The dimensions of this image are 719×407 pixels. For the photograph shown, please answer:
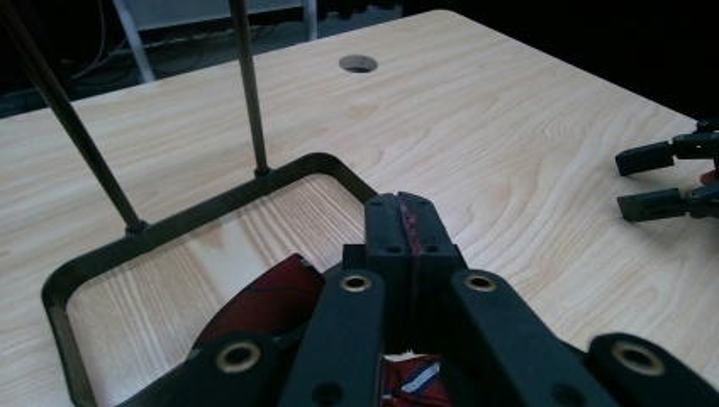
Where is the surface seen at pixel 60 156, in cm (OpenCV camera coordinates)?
(-25.6, -4.0, 31.2)

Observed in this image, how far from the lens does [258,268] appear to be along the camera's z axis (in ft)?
0.79

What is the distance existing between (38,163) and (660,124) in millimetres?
617

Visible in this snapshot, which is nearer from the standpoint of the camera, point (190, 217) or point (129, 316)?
point (129, 316)

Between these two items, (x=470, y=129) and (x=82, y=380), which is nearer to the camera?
(x=82, y=380)

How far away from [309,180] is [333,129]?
0.279ft

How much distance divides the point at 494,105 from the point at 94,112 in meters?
0.41

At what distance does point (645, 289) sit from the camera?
258mm

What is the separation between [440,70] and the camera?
0.46 m

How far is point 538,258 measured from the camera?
0.27 metres

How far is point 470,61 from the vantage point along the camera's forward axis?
482 millimetres

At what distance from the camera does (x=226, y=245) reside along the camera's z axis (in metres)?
0.25

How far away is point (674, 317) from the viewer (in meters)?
0.24

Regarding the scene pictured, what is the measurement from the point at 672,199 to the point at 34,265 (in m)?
0.45

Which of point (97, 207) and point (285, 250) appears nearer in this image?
point (285, 250)

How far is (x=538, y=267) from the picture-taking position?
0.27 metres

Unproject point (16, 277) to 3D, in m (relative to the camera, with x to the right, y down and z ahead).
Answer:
(-0.221, 0.047, 0.235)
